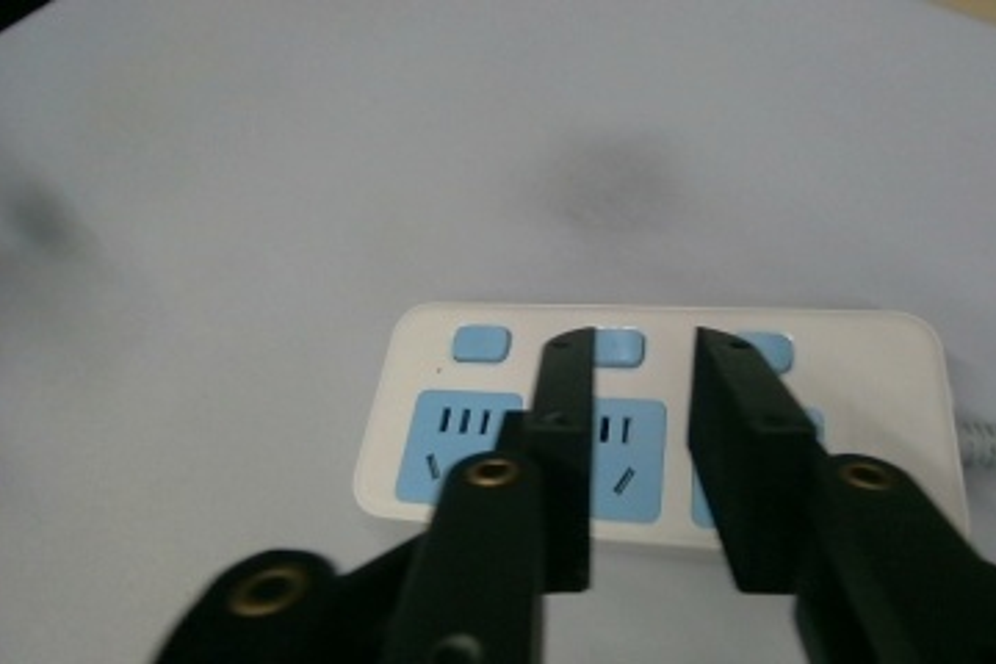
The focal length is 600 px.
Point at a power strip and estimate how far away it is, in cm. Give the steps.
Location: (859, 363)
Edge pixels: (660, 543), (664, 308)
Apparent size = sqrt((664 - 660)^2 + (543 - 308)^2) = 235 px
True size: about 6.8 cm
Depth = focal length * true size / apparent size = 600 * 6.8 / 235 = 17.4 cm
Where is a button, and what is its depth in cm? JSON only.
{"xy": [480, 338], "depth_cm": 18.9}
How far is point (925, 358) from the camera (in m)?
0.163
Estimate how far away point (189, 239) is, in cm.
27.8
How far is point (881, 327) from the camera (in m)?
0.169
